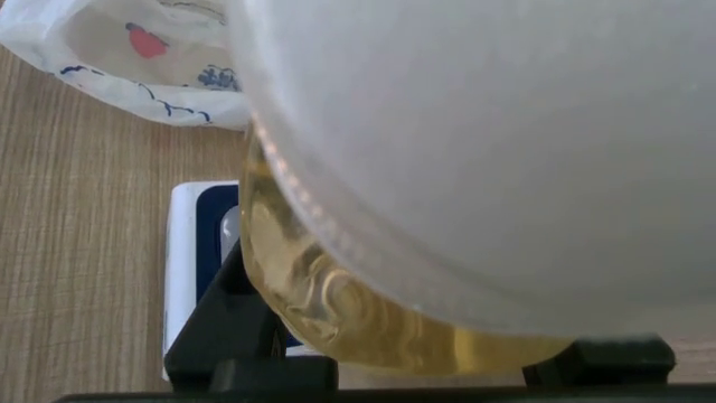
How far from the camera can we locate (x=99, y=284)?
20.3cm

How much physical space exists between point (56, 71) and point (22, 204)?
0.08 metres

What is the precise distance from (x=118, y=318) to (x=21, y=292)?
48 mm

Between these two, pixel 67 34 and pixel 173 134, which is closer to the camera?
pixel 67 34

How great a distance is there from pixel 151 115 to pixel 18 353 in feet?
0.46

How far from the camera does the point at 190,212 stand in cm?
18.5

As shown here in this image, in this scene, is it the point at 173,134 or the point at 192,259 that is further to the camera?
the point at 173,134

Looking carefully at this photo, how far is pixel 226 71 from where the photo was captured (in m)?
0.29

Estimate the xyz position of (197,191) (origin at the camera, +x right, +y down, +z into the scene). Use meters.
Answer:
(-0.083, -0.004, 0.190)

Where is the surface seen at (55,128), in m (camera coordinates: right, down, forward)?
(-0.191, -0.045, 0.229)

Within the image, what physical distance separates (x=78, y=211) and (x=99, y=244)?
0.97 inches

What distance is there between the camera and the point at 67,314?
19.2cm

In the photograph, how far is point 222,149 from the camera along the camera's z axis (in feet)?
0.88

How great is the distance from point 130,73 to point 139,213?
9.6 centimetres

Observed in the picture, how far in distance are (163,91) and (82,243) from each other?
0.10 metres

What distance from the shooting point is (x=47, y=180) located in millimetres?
215

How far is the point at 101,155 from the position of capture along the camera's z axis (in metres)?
0.23

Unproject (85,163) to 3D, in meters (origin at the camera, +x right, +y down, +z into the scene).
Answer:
(-0.170, -0.023, 0.227)

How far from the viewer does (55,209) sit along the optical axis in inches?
8.28

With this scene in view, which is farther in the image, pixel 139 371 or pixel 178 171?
pixel 178 171

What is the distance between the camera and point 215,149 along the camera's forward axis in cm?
26.6
